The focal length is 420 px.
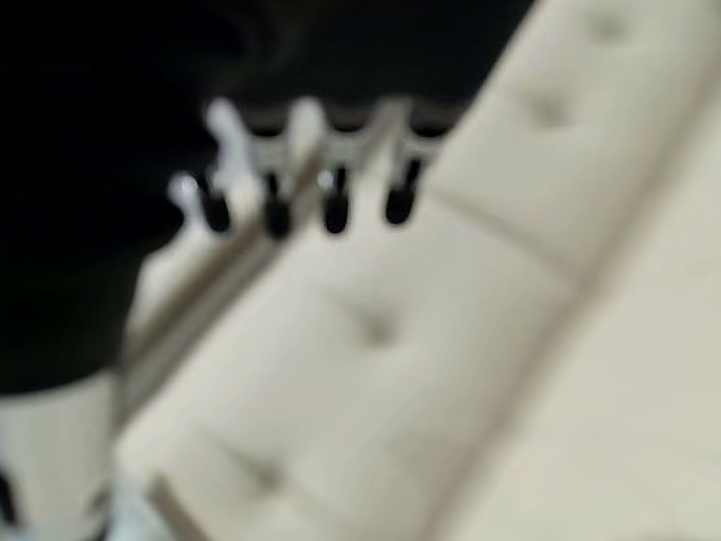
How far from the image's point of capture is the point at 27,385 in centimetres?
6.6

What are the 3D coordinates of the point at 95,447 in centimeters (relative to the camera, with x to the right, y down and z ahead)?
(-6.9, 4.6, 10.0)

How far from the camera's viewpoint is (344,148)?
6.00 inches

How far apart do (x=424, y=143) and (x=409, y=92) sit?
0.045 metres

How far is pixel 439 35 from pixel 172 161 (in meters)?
0.053

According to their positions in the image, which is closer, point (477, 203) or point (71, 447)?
point (71, 447)

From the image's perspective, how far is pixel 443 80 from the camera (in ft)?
0.294

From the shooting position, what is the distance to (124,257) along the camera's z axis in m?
0.064

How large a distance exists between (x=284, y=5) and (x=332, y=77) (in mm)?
19

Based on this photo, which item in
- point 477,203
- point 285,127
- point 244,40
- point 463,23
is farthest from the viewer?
point 477,203

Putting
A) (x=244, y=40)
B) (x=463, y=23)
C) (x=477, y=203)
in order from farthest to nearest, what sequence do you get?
(x=477, y=203) > (x=463, y=23) > (x=244, y=40)

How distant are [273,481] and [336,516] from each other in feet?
0.249

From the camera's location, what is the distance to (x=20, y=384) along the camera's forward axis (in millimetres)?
66

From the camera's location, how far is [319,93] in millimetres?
82

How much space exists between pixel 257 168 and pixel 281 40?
0.301ft

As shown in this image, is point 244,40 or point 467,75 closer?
point 244,40

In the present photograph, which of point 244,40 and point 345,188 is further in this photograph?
point 345,188

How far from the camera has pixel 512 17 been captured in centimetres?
8.3

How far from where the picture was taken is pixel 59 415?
75 mm

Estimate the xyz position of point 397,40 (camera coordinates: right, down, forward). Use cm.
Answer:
(0.6, -4.1, 7.9)

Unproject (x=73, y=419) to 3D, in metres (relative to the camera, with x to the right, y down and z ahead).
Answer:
(-0.061, 0.032, 0.082)

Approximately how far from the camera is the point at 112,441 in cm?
11.0
